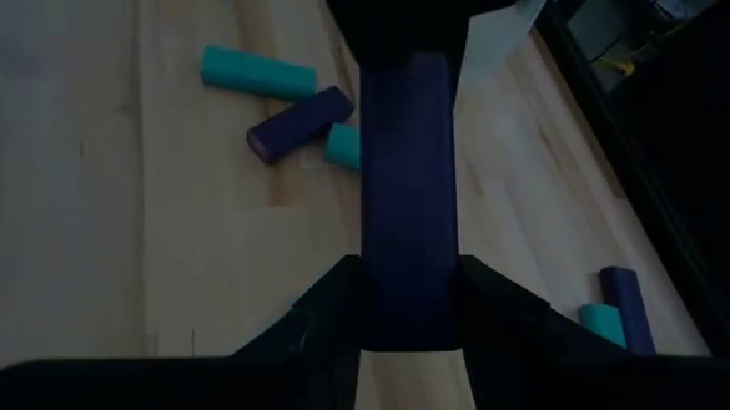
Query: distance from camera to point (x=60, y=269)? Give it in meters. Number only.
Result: 0.199
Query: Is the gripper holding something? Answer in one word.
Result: Yes
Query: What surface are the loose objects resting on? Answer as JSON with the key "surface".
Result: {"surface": "pale wood"}
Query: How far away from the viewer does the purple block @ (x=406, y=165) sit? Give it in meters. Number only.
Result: 0.102
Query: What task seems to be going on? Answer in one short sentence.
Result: The gripper seems to be picking up or moving blocks.
